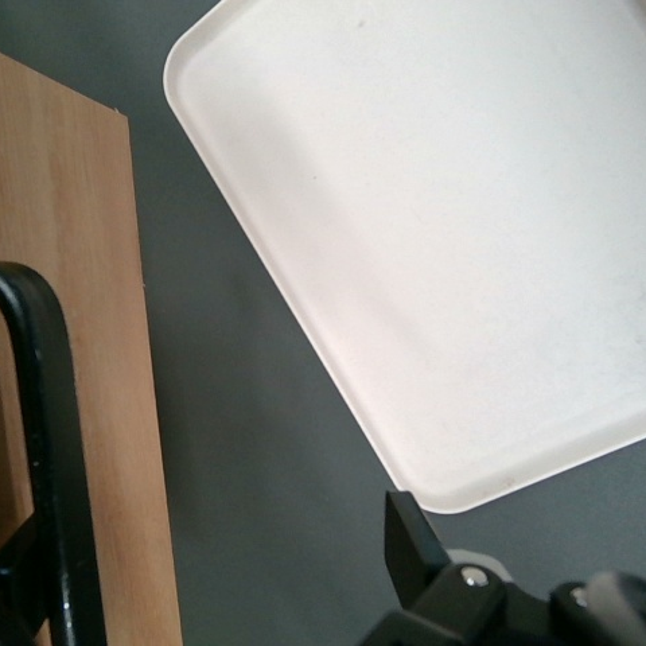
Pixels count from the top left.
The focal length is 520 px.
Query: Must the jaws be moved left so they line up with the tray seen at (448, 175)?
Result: no
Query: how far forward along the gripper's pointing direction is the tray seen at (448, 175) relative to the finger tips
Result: 0.195 m or so.
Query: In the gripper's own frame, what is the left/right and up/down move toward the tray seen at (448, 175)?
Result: It's 0.130 m right and 0.124 m up.
